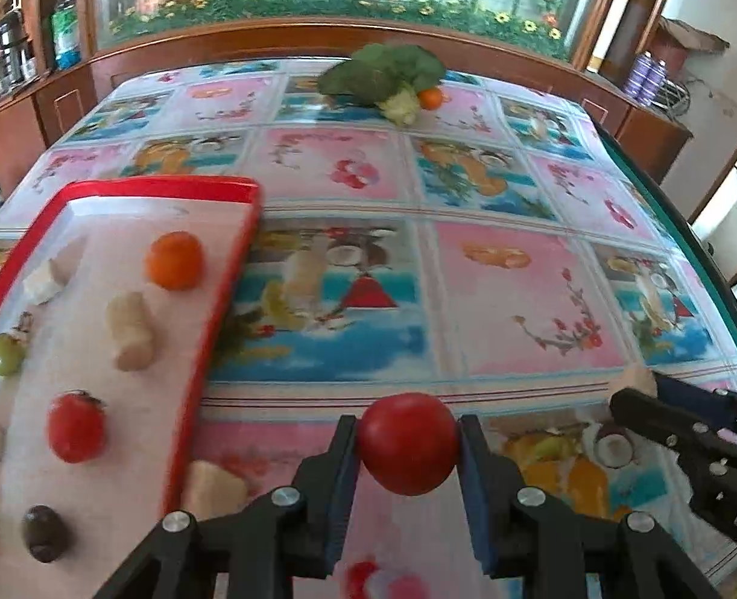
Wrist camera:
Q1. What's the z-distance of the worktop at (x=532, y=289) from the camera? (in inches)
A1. 9.3

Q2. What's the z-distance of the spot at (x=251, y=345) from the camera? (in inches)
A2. 7.4

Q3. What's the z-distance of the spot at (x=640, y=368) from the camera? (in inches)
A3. 5.8

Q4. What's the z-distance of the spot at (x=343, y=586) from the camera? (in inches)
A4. 4.7

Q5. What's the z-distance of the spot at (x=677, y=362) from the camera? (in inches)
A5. 8.3

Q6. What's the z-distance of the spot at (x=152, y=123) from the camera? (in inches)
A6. 13.7

